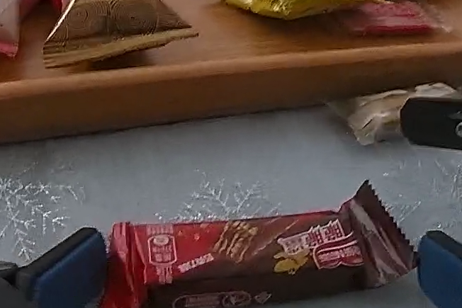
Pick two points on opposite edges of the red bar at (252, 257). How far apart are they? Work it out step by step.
Real size ≈ 2.5 cm
Edges: (246, 218), (260, 303)
Size in the image = √((260 - 246)² + (303 - 218)²) = 86 px
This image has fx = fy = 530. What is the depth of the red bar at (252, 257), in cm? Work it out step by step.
Depth = focal length · real size / size in the image = 530 · 2.5 / 86 = 15.4 cm
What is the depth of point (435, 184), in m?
0.20
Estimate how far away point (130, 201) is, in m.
0.18
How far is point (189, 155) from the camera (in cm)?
20.2
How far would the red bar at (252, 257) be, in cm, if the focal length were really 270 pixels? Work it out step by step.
Depth = focal length · real size / size in the image = 270 · 2.5 / 86 = 7.8 cm
